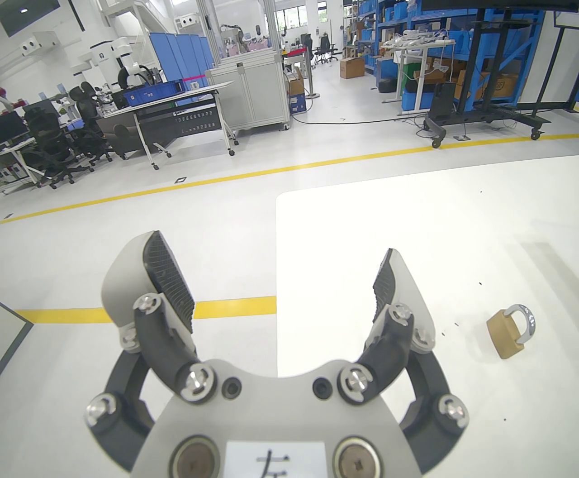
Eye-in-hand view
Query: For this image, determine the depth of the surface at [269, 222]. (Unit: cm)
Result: About 163.1 cm.
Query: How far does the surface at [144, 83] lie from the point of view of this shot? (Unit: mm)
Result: About 3046 mm.
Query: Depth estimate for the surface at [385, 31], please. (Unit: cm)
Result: About 360.5 cm.
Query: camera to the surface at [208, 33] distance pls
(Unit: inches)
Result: About 94.8 in.
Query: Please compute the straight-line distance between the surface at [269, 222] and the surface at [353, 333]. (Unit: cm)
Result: About 139.1 cm.
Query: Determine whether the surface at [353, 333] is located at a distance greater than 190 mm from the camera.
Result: Yes.
